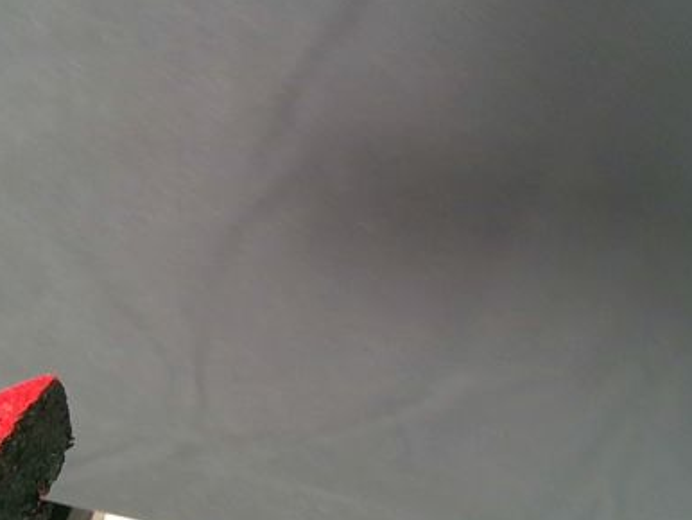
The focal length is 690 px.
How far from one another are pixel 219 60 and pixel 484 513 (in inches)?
7.67

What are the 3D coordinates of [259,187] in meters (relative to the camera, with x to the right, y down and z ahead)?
(-0.024, -0.020, 0.191)

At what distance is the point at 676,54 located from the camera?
0.167 m

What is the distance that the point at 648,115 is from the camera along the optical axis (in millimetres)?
176

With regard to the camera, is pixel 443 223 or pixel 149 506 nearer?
pixel 443 223

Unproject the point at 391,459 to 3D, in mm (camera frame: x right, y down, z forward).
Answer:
(16, 72, 251)

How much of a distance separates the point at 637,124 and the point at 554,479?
0.138 meters

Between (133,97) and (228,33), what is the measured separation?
3.0 centimetres

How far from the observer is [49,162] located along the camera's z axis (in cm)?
18.3

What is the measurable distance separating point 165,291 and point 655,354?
154 millimetres

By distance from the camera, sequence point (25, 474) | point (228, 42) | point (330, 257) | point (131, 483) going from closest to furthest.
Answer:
point (25, 474), point (228, 42), point (330, 257), point (131, 483)

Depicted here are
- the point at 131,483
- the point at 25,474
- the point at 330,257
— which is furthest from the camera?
the point at 131,483

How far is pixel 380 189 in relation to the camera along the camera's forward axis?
0.190m

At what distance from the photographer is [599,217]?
0.193 m

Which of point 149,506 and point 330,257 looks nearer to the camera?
point 330,257

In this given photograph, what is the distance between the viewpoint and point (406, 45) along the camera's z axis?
0.167 metres

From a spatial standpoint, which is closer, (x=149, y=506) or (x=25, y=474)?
(x=25, y=474)

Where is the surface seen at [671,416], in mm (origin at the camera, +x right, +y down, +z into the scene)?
(109, 53, 233)

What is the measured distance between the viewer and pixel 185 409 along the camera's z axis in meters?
0.240

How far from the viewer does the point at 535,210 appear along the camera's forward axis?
193mm

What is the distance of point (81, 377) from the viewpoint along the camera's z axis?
0.232 m

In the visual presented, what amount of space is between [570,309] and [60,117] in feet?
0.508

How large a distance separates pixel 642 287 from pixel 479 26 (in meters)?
0.094
